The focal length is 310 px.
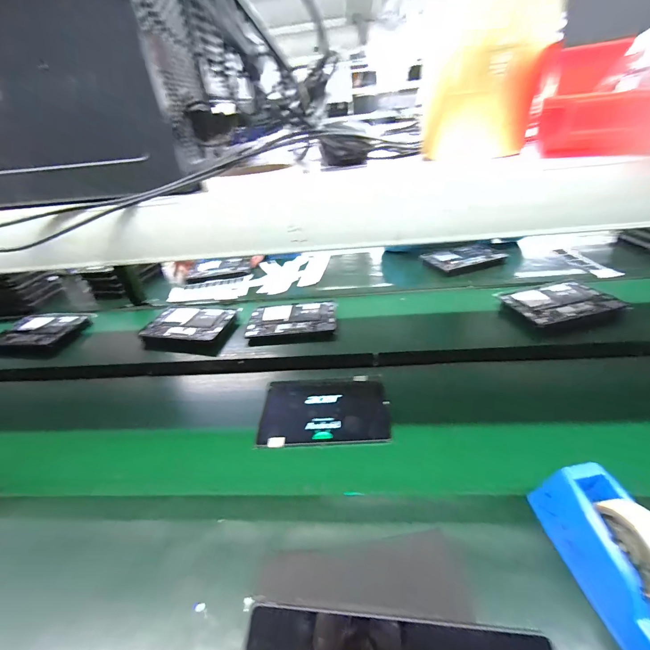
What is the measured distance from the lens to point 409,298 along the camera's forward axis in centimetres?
100.2

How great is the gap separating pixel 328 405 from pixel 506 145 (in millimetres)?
517

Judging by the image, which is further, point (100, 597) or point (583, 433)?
point (583, 433)

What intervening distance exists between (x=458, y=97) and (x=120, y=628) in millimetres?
710

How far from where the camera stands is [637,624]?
1.047 ft

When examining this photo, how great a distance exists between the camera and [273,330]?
898mm

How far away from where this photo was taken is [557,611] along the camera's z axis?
363 mm

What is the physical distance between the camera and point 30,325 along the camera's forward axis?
105.7 cm

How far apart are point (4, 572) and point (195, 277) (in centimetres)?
99.3

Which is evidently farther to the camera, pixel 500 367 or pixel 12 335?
pixel 12 335

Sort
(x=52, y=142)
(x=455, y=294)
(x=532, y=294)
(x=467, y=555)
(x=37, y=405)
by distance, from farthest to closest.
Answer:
1. (x=37, y=405)
2. (x=455, y=294)
3. (x=532, y=294)
4. (x=467, y=555)
5. (x=52, y=142)

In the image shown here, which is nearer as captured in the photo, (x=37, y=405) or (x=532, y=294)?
(x=532, y=294)

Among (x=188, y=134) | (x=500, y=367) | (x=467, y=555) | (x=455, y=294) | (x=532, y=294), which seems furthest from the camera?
(x=455, y=294)

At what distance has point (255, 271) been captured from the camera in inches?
49.95

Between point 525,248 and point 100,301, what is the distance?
1.777 metres

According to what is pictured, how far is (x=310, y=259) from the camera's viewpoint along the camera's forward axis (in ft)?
4.380

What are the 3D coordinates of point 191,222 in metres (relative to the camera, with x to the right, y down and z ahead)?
(-0.110, -0.085, 0.258)

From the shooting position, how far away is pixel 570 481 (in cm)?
39.4

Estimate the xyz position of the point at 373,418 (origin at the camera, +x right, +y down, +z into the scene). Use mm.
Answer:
(94, 182, 608)

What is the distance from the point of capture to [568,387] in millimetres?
718

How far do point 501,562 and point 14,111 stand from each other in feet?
2.528

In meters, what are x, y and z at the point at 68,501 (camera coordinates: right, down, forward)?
(-0.421, 0.290, 0.513)

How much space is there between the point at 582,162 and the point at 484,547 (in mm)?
458
